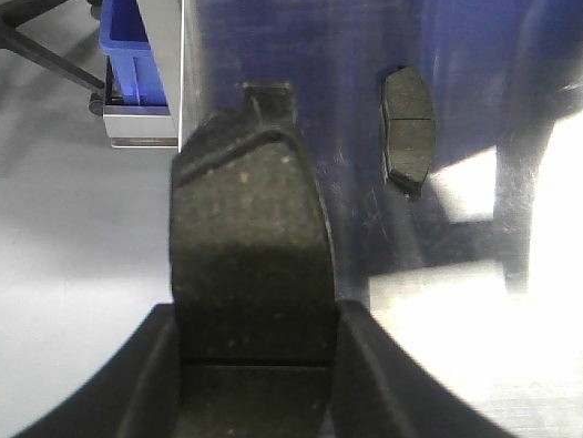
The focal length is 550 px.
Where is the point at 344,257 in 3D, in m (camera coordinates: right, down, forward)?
(0.036, 0.027, 0.377)

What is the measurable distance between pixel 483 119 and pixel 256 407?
36.1 centimetres

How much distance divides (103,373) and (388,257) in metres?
0.306

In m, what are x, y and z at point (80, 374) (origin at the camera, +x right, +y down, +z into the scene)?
(-0.421, 0.310, 1.084)

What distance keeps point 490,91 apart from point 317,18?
152 mm

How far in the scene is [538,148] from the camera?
1.368ft

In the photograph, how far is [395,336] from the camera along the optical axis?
1.169 feet

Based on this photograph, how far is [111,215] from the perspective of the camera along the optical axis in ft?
3.991

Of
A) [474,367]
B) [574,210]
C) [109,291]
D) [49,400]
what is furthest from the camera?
[109,291]

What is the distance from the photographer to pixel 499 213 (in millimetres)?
395

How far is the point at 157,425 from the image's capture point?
9.3cm

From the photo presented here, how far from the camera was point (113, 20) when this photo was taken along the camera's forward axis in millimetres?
805

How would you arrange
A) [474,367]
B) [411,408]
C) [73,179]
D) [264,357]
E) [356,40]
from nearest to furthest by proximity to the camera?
[411,408]
[264,357]
[474,367]
[356,40]
[73,179]

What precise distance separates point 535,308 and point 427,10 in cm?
25.8

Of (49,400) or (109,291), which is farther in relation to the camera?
(109,291)

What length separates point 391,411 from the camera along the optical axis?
0.257ft

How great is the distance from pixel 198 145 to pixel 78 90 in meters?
1.366

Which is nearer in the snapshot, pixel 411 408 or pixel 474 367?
pixel 411 408

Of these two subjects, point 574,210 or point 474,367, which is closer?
point 474,367

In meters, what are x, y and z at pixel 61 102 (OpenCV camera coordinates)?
(-0.570, -0.289, 1.326)

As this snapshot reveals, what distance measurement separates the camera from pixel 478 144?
16.40 inches

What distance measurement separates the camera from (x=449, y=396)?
84mm

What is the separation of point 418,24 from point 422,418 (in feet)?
1.437
